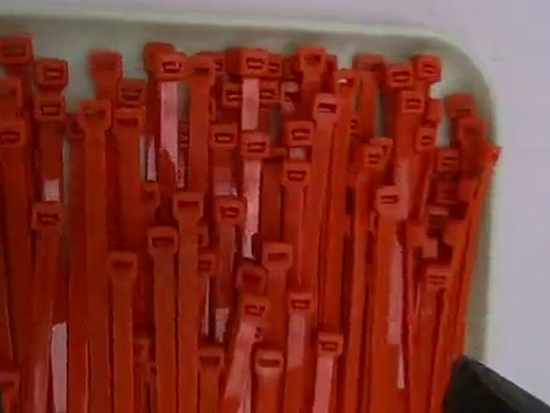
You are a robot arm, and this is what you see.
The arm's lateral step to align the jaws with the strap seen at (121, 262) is 0.031 meters left.
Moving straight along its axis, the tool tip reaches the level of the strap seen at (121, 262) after 0.067 meters.
